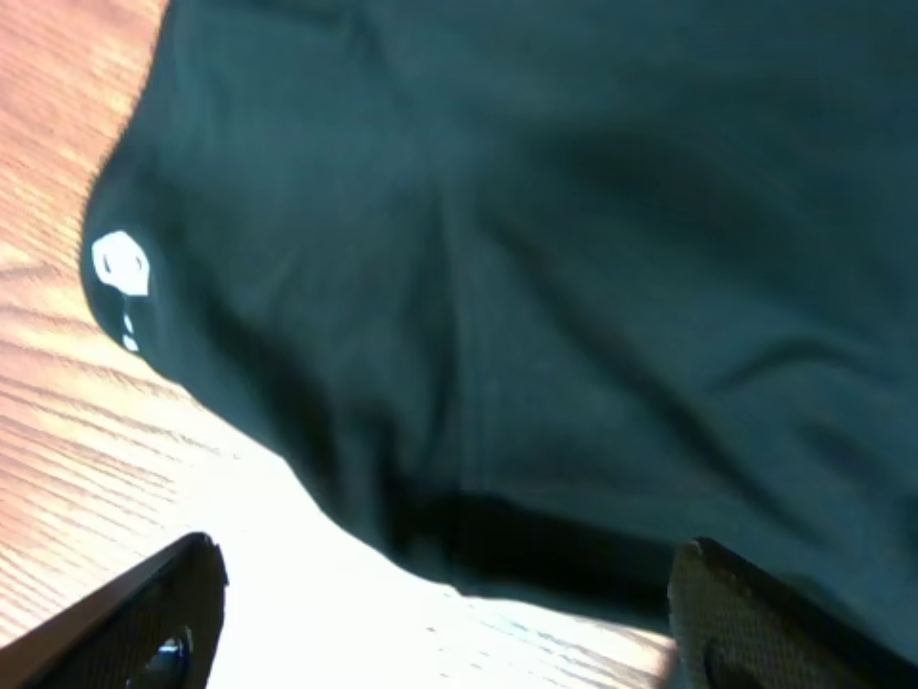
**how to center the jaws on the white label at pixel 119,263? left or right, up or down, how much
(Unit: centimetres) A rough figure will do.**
left by 11 cm and up by 1 cm

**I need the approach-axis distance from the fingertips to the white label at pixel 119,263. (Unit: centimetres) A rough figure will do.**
about 13 cm

